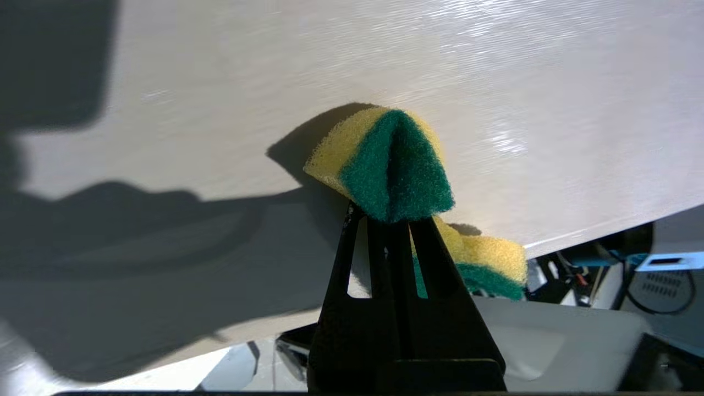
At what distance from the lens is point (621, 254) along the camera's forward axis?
49.9 cm

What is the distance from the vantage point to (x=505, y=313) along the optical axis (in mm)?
381

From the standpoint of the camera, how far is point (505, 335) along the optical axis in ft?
1.15
